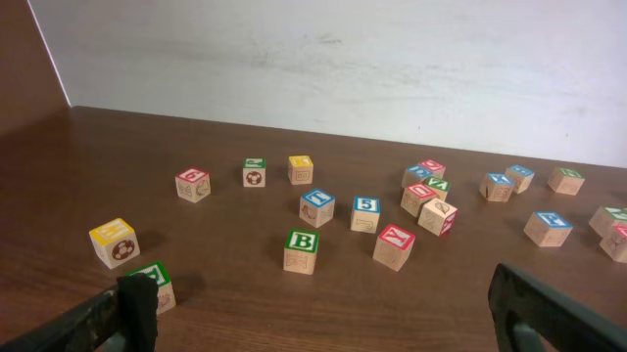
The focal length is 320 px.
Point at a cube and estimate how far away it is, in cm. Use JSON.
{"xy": [114, 239], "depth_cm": 29.8}
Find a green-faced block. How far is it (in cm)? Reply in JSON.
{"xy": [301, 242], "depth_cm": 31.4}
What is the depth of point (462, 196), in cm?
46.9
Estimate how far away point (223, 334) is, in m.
0.26
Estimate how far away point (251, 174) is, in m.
0.43
